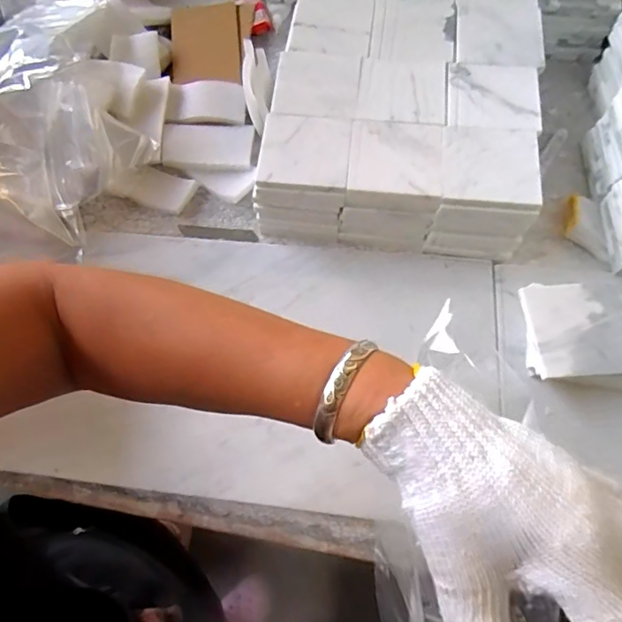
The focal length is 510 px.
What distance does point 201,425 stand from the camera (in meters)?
0.544

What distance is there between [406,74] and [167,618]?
596 millimetres

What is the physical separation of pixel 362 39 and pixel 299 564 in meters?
1.017

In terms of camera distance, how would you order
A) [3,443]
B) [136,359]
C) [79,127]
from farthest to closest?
[79,127]
[3,443]
[136,359]

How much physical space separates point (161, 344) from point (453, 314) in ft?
1.269

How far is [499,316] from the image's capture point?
23.42 inches

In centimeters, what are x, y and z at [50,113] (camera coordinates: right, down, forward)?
(-32.5, -24.4, 60.5)

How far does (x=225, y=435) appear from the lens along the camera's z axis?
0.540m

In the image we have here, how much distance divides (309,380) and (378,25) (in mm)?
551

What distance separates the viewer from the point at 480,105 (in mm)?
601

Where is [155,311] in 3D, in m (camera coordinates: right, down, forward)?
(-0.087, 0.001, 0.275)

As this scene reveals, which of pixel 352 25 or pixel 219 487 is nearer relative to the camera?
pixel 219 487

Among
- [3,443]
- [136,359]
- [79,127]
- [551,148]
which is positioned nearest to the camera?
[136,359]

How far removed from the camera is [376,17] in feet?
2.106

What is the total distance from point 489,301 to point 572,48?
38.4 centimetres

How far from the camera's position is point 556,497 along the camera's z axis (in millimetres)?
215

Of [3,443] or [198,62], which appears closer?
[3,443]

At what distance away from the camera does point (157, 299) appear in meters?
0.278

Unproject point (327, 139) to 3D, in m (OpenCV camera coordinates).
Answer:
(0.014, -0.192, 0.584)

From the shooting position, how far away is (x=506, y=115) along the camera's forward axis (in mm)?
590

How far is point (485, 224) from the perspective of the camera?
58.5 cm

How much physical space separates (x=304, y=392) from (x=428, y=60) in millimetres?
515
